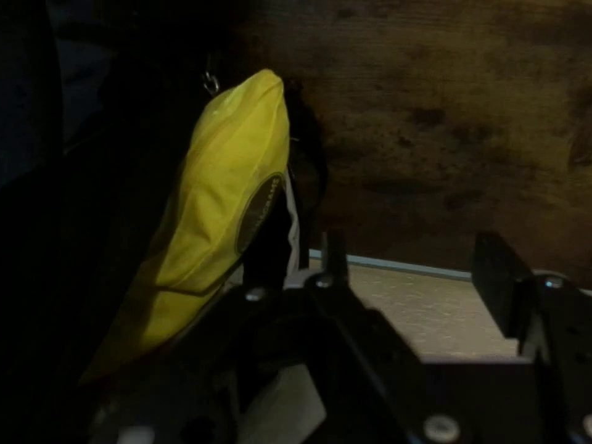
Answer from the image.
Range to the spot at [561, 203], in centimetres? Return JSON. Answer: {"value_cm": 30.0}
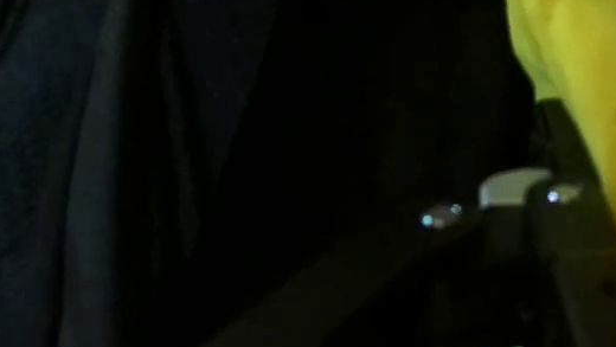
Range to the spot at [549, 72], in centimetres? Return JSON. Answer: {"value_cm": 13.9}
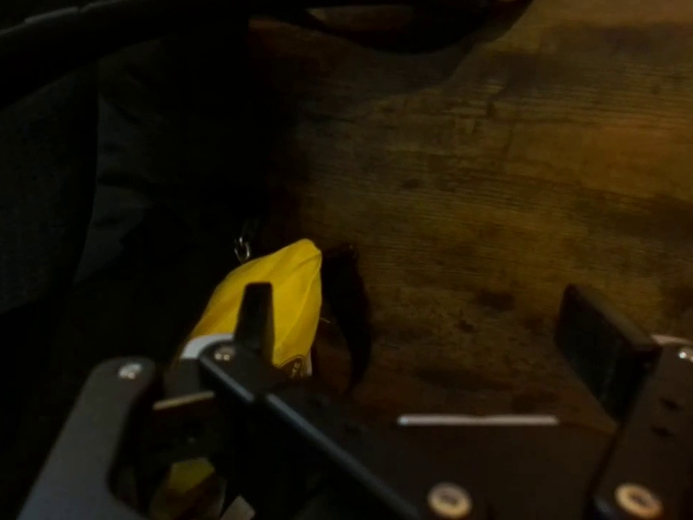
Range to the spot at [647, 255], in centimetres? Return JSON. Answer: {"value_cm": 29.8}
